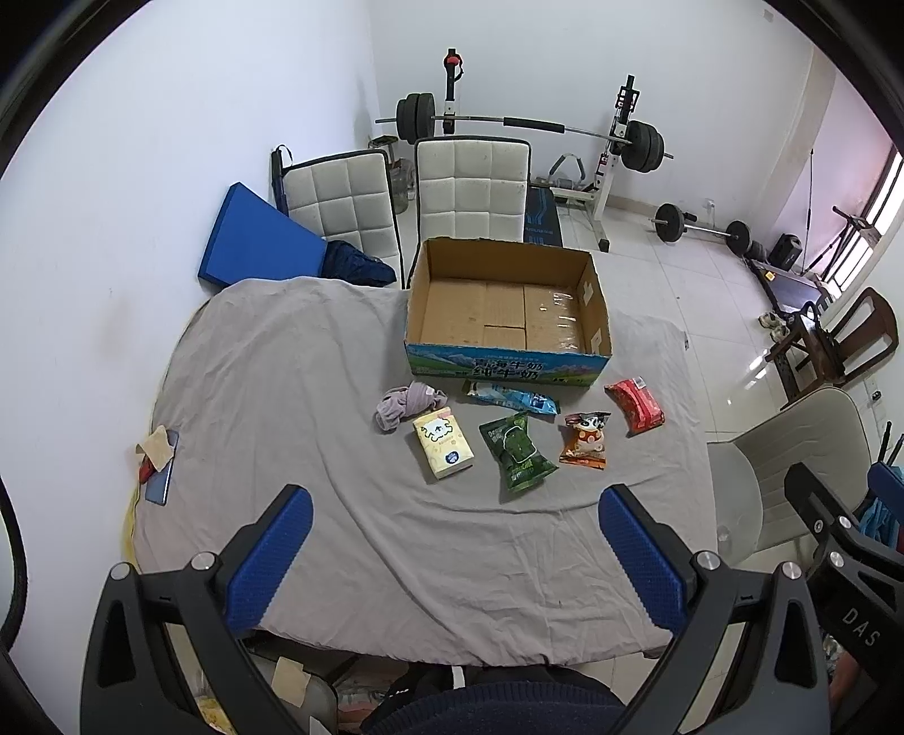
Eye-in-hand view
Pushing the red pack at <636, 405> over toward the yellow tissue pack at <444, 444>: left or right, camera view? left
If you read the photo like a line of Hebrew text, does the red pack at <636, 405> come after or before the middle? before
